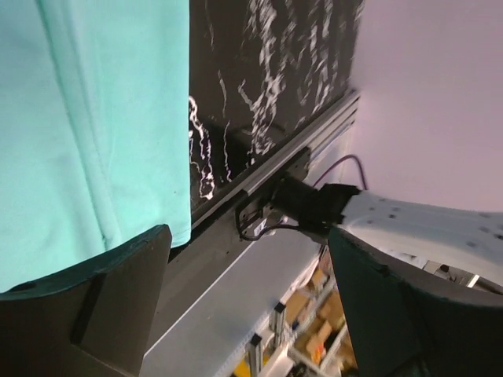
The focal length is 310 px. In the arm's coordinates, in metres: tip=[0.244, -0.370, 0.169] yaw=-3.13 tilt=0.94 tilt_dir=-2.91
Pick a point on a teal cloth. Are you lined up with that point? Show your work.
Teal cloth: at (95, 70)
Going straight down, the gripper lands at: (80, 135)
Error right in the picture ~ 0.024 m
Error up in the picture ~ 0.040 m
Picture right, in the arm's axes = (cos(yaw), sin(yaw)) = (cos(-3.13), sin(-3.13)) = (-1.000, -0.012)
Picture up, in the arm's axes = (-sin(yaw), cos(yaw)) = (0.012, -1.000)
Move = error right * picture right + error up * picture up = 0.024 * (-1.000, -0.012) + 0.040 * (0.012, -1.000) = (-0.024, -0.040) m
Target = tip + move = (0.244, -0.370) + (-0.024, -0.040) = (0.220, -0.410) m
Distance to move = sqrt((-0.024)**2 + (-0.040)**2) = 0.047 m
Lined up (within 0.02 m)? 0.047 >= 0.02, so no
